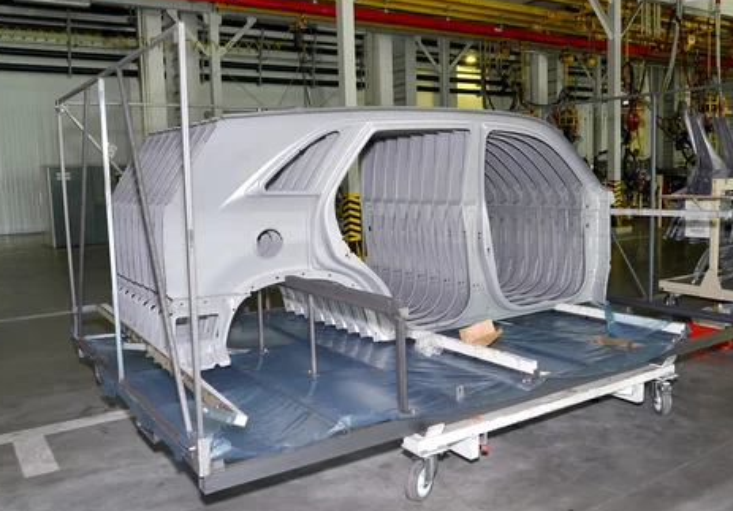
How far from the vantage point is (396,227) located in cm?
518

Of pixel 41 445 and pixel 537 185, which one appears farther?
pixel 537 185

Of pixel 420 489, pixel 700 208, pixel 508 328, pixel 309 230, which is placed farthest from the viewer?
pixel 700 208

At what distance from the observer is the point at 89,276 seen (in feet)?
34.8

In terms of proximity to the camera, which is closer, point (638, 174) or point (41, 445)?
point (41, 445)

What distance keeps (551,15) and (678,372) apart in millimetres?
9858

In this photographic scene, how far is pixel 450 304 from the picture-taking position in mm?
4701

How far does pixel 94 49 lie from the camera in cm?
1687

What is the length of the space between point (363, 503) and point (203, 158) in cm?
181

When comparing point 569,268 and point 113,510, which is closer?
point 113,510

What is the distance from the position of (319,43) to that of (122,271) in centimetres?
1429

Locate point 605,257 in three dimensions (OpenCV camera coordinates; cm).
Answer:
(176, 1, 511)

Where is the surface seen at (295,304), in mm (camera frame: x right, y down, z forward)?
(-541, 374, 5427)

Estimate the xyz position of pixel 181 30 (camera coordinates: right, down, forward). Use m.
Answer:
(-0.68, -0.82, 2.60)

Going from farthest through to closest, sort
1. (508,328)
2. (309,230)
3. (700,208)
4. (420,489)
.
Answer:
(700,208) > (508,328) > (309,230) > (420,489)

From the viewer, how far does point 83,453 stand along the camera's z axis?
402 cm

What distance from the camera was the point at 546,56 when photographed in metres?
17.1

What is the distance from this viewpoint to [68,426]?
4435mm

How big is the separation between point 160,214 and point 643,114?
727 inches

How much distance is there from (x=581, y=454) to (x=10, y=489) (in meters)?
2.91

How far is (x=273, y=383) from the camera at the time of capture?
3868mm

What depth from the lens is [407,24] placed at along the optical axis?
39.4 feet

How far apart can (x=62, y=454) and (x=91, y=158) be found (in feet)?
48.9
